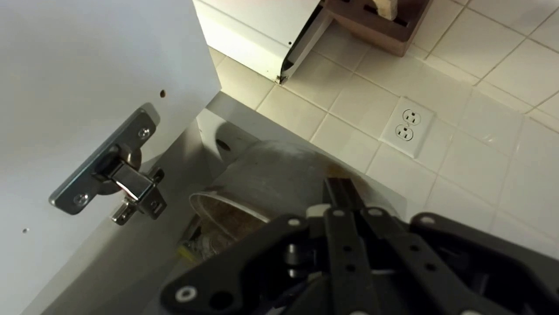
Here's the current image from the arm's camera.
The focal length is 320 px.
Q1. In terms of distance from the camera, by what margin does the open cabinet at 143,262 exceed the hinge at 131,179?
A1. 12.4 cm

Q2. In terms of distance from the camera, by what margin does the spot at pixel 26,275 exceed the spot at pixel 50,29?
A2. 4.2 cm

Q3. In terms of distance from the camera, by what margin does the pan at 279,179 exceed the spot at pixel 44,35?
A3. 7.0 cm

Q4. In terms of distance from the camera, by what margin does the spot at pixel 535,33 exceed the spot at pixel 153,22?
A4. 35.2 cm

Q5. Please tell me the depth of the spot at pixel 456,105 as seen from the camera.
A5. 60.5 cm

